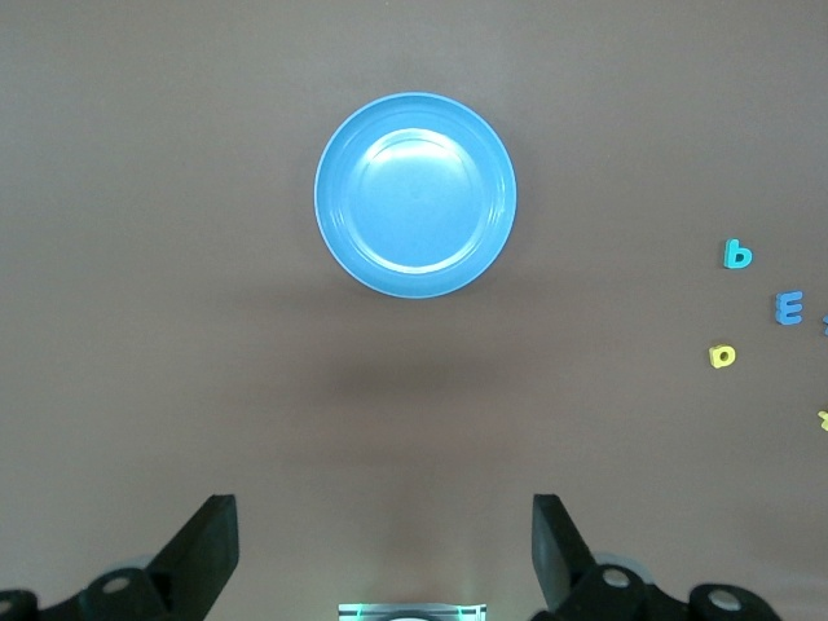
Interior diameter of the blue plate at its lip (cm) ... 18.5
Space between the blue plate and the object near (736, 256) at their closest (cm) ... 23.2
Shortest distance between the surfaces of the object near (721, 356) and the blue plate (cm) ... 27.0
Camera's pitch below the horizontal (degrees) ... 75
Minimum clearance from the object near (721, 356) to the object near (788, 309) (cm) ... 5.3
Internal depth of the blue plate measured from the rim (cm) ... 1.7
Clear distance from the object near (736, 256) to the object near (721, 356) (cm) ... 8.9
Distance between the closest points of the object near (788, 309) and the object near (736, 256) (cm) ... 5.5
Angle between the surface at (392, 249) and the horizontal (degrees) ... 2
